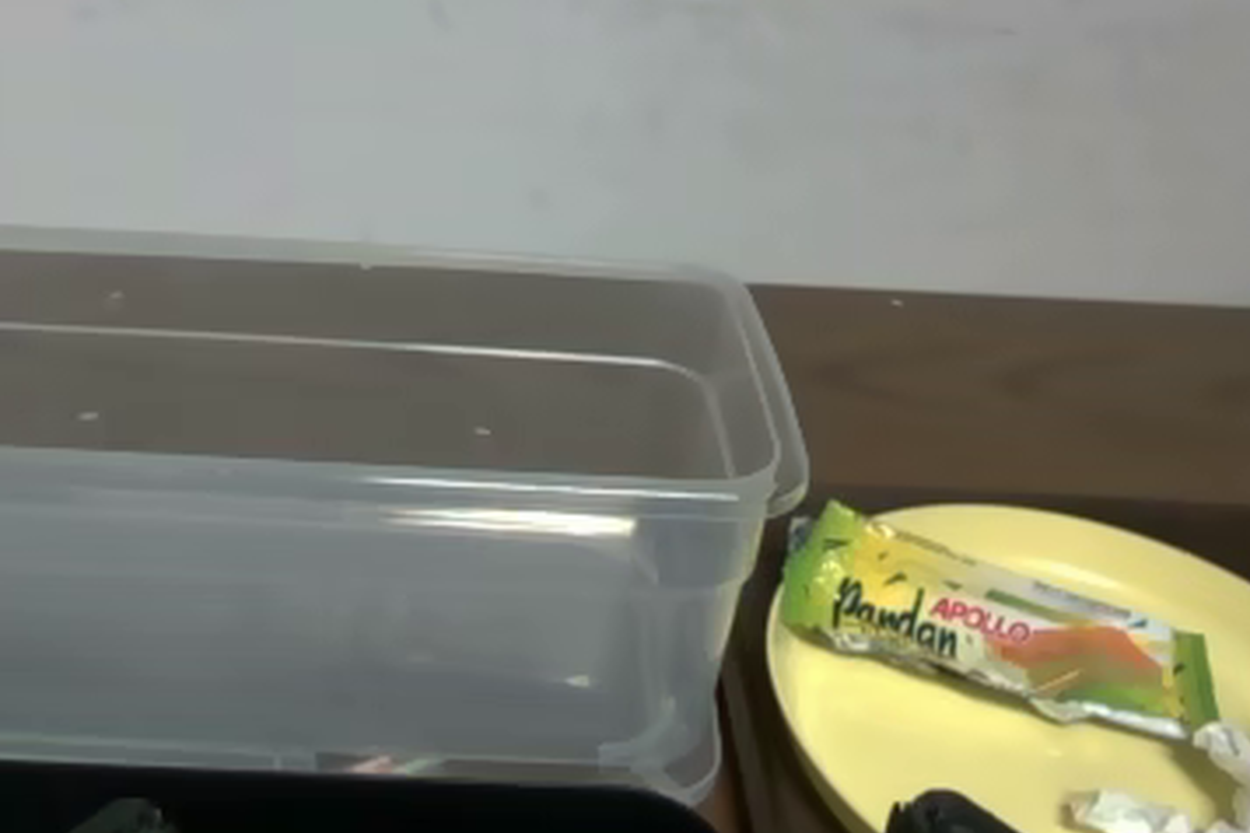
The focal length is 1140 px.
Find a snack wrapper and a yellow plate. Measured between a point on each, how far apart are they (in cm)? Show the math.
Snack wrapper: at (905, 603), depth: about 35.9 cm
Yellow plate: at (905, 733), depth: about 33.3 cm
Difference across the image: about 3.6 cm
Depth difference = 35.9 - 33.3 = 2.6 cm
Distance = sqrt(difference across the image^2 + depth difference^2) = sqrt(3.6^2 + 2.6^2) = 4.4 cm
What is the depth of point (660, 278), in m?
0.357
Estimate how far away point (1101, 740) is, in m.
0.335
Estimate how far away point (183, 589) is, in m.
0.283
